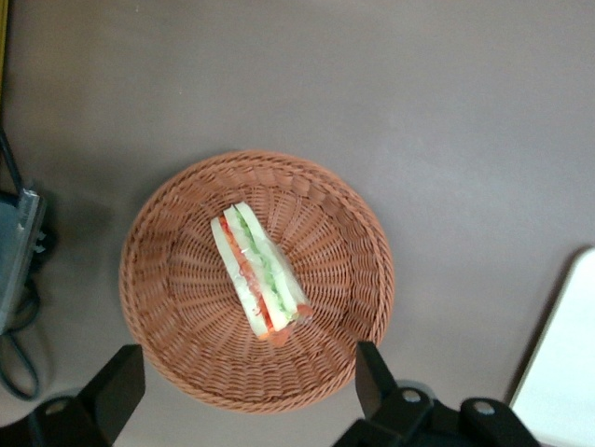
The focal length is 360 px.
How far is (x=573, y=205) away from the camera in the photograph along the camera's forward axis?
1.409 ft

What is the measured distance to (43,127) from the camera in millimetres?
413

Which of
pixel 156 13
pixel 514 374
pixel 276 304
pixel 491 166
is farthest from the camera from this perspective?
pixel 514 374

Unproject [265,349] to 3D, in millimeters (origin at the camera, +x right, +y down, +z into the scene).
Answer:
(-39, 155, 443)

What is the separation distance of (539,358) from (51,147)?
64.9cm

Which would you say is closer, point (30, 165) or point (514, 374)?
point (30, 165)

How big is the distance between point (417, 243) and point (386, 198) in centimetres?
6.7

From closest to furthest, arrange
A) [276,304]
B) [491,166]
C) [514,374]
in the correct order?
[276,304] < [491,166] < [514,374]

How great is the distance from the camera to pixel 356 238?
40.0cm

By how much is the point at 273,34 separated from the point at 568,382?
1.848ft

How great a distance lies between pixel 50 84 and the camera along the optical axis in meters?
0.406

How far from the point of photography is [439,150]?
0.419 metres

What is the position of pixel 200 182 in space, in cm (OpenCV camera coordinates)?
(-10.0, -4.2, 37.7)

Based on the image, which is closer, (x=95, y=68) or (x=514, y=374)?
(x=95, y=68)

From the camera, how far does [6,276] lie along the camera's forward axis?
0.359 m

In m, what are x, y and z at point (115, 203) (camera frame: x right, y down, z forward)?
(-0.215, -0.023, 0.427)

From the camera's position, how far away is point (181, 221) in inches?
16.09

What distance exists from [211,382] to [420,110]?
396 mm

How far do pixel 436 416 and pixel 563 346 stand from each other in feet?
1.563

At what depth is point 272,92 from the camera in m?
0.408

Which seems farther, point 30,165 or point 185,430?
point 185,430

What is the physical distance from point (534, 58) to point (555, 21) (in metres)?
0.041

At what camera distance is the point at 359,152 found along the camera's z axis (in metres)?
0.419
